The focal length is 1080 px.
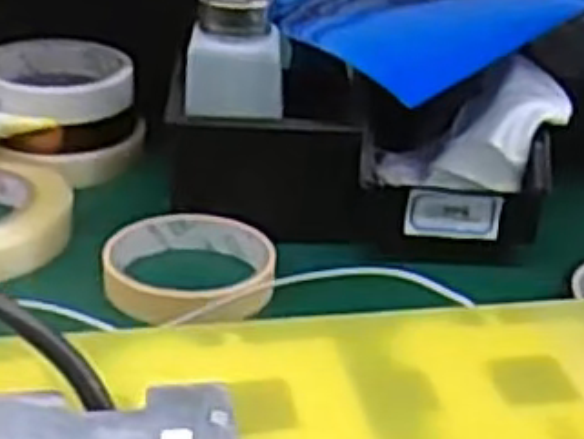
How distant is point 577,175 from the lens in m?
0.812

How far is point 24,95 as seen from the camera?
0.645m

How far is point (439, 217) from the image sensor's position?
1.903 ft

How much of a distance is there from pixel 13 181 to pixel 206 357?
1.331ft

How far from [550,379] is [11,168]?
1.467 ft

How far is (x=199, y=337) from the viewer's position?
27.1cm

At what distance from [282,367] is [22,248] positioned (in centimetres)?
35.0

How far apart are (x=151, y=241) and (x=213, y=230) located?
0.033m

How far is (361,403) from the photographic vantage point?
24.8 centimetres

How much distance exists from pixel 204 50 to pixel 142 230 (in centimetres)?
10.2

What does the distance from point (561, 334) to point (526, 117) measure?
1.092 feet

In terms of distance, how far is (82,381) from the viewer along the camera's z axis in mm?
229

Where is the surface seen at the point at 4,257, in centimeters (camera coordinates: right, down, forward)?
(-14.7, 2.0, 57.7)

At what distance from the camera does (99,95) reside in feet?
2.161

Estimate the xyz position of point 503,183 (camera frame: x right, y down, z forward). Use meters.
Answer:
(0.119, -0.021, 0.602)

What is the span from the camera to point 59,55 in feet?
2.323

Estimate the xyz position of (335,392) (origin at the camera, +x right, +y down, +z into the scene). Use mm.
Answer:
(10, 40, 252)

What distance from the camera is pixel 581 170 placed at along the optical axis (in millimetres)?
811
